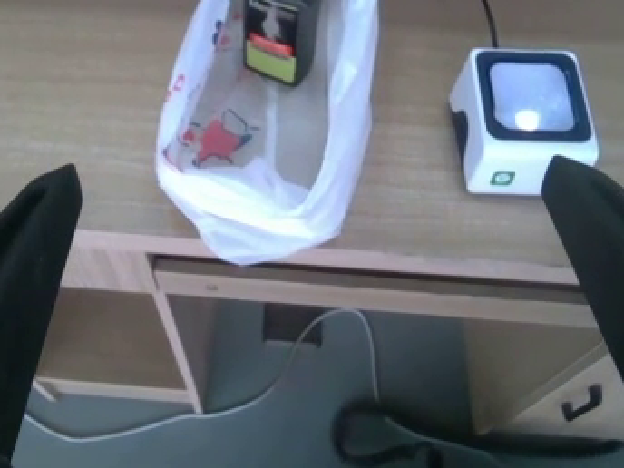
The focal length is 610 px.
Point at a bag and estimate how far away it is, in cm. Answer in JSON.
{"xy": [260, 138], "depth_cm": 53.5}
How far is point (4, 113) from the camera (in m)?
0.556
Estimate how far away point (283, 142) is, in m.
0.530
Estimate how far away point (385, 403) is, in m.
1.111
